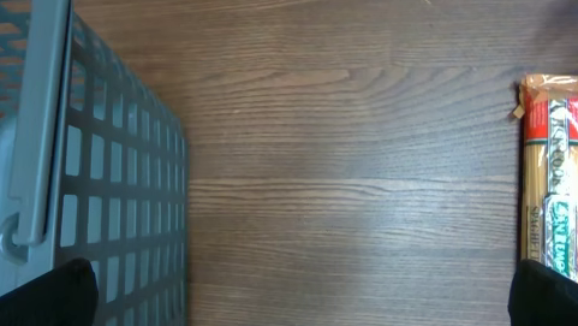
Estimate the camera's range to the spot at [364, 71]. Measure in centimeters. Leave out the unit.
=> 43.4
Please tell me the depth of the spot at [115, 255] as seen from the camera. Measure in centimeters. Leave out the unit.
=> 25.9
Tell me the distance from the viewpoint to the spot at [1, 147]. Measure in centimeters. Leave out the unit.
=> 44.7
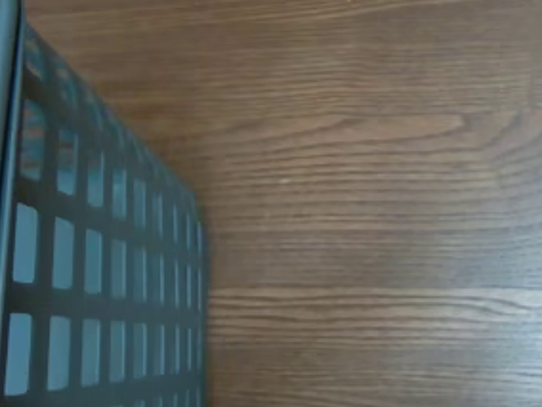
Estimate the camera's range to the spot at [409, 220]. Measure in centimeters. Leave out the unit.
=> 42.4
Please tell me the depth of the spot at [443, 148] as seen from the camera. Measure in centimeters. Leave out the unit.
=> 42.8
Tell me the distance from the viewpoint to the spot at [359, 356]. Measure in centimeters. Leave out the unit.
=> 41.5
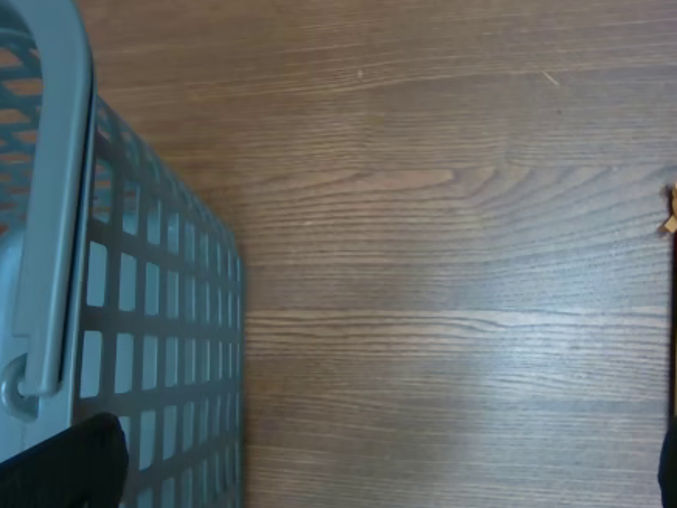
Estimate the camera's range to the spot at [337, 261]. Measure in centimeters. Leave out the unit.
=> 44.4
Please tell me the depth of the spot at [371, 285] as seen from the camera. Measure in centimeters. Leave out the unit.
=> 43.3
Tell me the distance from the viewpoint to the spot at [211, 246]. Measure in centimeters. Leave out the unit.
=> 37.4
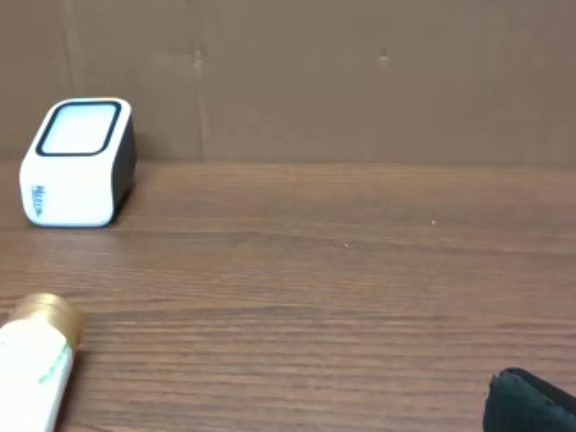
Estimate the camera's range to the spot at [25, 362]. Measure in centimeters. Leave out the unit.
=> 30.9
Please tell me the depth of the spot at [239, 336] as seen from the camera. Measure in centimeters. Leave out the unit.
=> 38.9
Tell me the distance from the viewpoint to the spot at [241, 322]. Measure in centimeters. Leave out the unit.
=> 40.2
